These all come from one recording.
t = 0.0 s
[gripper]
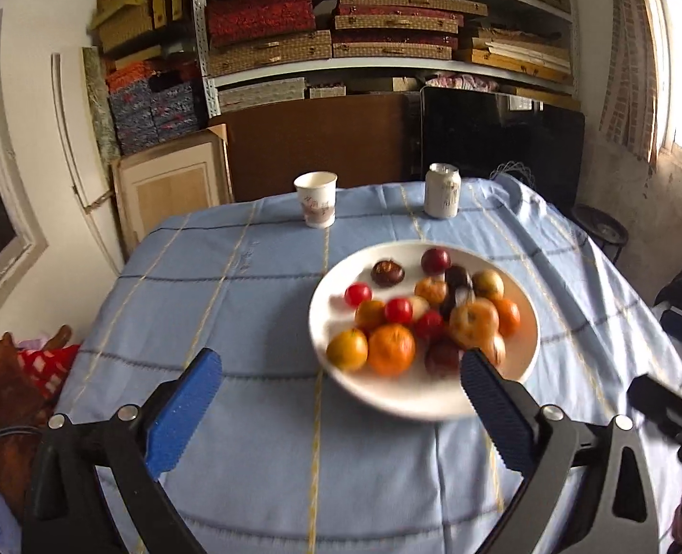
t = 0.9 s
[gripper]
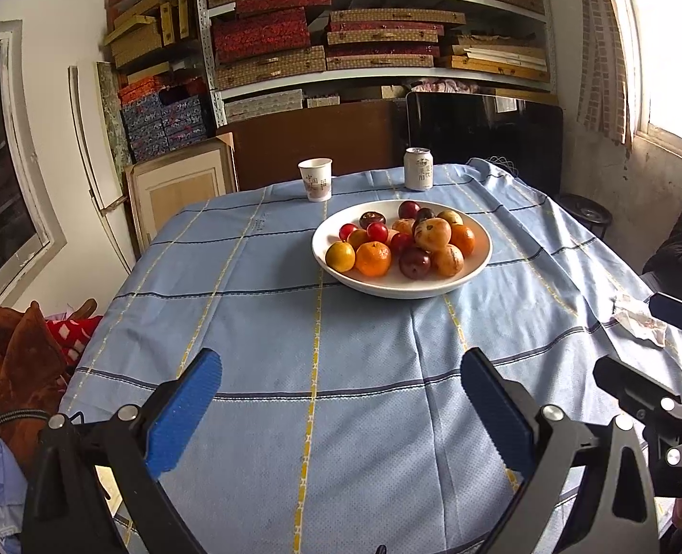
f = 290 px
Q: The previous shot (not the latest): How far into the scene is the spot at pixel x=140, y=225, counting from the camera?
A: ~1.21 m
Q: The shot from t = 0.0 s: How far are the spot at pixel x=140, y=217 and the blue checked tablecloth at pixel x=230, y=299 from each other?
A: ~1.22 m
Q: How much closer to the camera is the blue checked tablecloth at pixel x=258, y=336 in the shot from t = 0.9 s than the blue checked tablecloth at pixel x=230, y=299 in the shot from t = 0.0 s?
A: 0.06 m
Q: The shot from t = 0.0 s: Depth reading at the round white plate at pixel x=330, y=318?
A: ~0.32 m
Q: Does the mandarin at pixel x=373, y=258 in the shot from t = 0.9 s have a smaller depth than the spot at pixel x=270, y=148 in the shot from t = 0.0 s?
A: yes
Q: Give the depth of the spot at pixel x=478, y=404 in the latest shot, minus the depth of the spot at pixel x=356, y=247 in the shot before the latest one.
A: -0.37 m
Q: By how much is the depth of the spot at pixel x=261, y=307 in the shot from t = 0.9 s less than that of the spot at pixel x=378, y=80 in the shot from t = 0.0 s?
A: 0.75 m
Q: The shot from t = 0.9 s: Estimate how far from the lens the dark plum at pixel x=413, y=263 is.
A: ~0.35 m
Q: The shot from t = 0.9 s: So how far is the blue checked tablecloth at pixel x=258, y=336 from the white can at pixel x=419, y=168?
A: ~0.48 m
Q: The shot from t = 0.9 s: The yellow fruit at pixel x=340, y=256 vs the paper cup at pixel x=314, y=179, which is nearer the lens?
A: the yellow fruit
